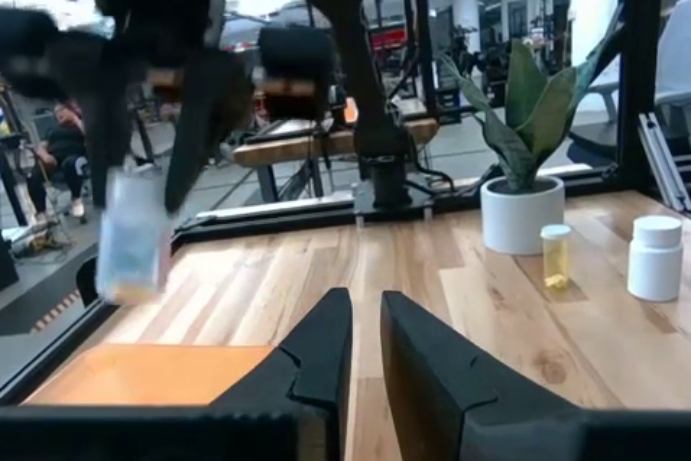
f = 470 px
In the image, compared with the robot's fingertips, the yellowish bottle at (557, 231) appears higher.
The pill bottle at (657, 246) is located 41.1 centimetres from the end effector's fingertips.
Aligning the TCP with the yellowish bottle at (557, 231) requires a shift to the right.
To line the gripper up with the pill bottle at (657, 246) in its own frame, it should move 28.0 centimetres right and 9.5 centimetres down.
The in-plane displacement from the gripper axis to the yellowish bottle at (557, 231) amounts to 21.4 centimetres right and 9.9 centimetres down.
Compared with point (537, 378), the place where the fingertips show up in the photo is higher.
